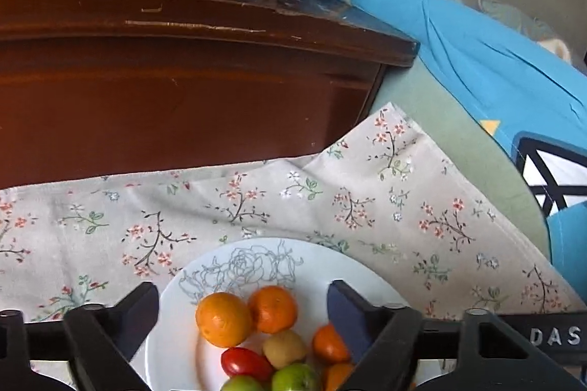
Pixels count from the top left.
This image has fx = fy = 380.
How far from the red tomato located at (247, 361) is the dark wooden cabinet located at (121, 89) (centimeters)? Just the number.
19.7
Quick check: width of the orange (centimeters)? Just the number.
3.3
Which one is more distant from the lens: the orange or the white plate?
white plate
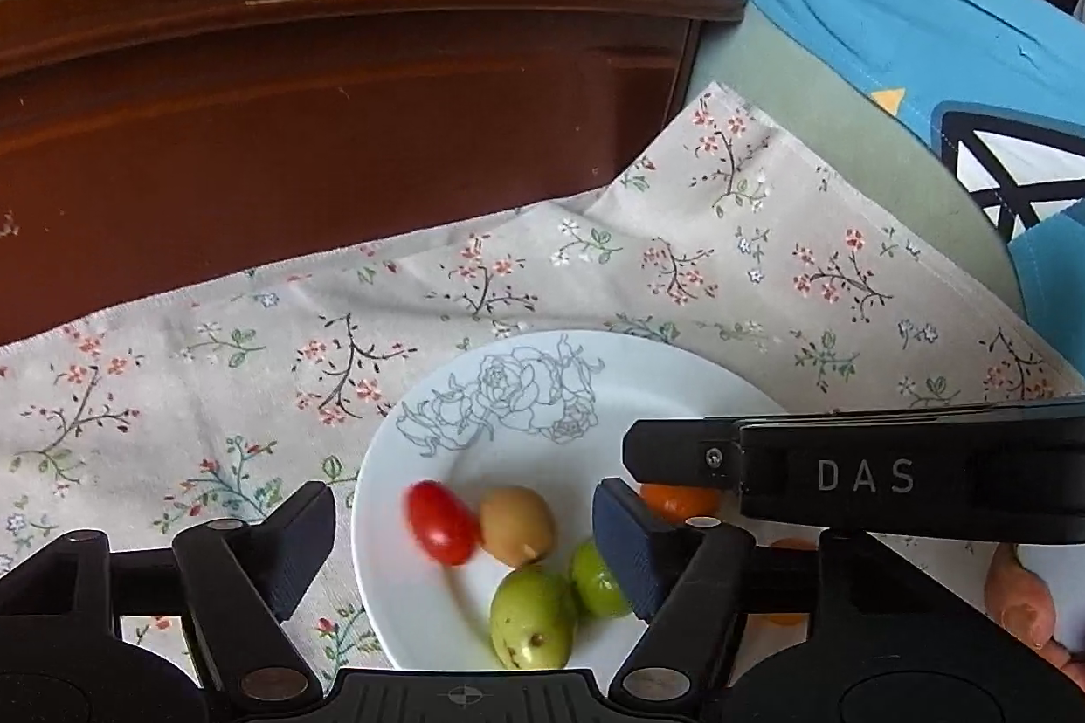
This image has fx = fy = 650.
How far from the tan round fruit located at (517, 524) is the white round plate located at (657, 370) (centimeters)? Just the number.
11.5
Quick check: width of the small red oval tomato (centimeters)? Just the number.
2.1
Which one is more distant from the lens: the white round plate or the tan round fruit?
white round plate
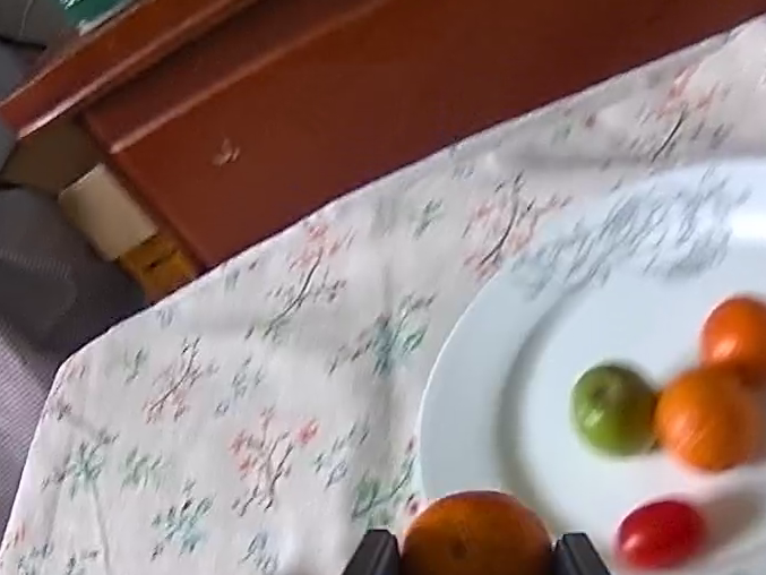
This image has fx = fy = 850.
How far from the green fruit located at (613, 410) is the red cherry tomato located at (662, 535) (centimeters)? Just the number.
4.3
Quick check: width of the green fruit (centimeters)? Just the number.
2.5
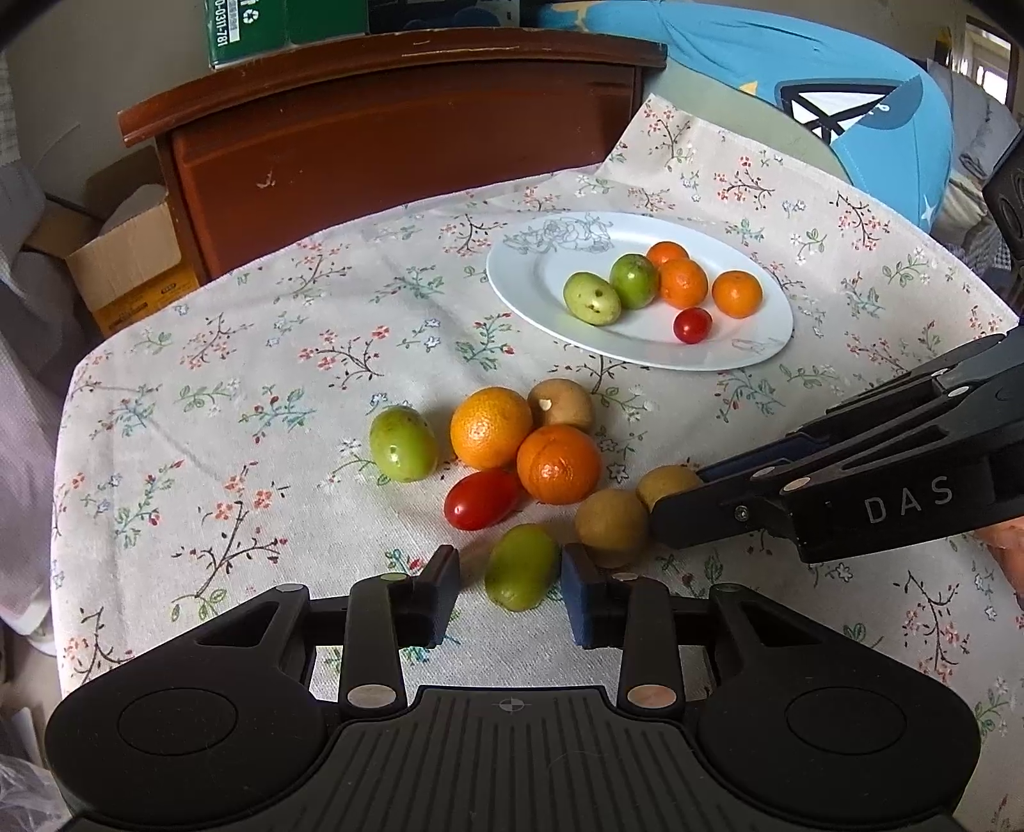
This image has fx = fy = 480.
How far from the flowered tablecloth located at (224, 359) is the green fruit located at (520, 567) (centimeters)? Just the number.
22.5
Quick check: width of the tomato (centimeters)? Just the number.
2.1
